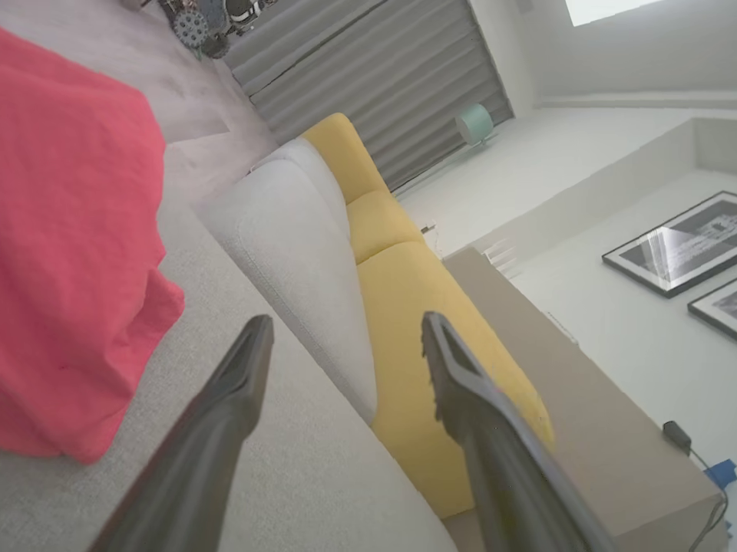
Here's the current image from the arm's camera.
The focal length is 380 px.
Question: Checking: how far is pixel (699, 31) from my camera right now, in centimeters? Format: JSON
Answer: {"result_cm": 196.8}

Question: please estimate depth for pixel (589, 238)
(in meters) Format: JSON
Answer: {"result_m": 2.069}

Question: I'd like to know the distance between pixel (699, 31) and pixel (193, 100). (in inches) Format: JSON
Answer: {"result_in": 103.3}

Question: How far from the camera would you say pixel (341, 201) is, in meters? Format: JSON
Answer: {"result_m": 2.374}

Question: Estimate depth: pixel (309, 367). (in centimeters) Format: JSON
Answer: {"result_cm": 53.0}

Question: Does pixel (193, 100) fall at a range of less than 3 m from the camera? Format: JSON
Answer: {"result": true}

